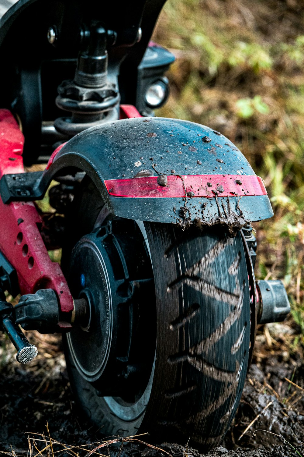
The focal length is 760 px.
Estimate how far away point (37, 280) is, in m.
0.70
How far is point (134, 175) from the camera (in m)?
0.62
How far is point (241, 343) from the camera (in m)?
0.63
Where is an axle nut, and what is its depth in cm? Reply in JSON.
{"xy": [272, 301], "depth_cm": 70.6}
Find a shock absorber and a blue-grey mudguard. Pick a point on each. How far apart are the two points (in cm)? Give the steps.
Shock absorber: at (89, 87), depth ≈ 76.8 cm
Blue-grey mudguard: at (162, 157), depth ≈ 62.7 cm
Offset across the image ≈ 11.1 cm
Depth offset = 76.8 − 62.7 = 14.1 cm
Total distance = √(offset across the image² + depth offset²) = √(11.1² + 14.1²) = 17.9 cm
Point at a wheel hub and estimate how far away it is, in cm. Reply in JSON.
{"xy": [113, 309], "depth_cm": 65.4}
